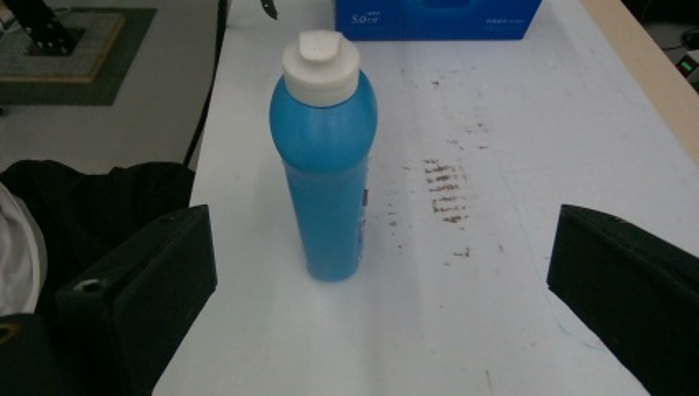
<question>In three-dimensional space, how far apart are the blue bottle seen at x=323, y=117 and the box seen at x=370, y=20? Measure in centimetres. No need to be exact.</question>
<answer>33 centimetres.</answer>
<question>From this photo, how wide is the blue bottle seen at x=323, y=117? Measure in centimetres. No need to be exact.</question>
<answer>4 centimetres.</answer>
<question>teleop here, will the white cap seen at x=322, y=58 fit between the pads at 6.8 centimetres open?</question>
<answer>Yes.</answer>
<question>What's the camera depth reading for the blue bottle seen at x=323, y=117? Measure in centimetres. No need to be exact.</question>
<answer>16 centimetres.</answer>
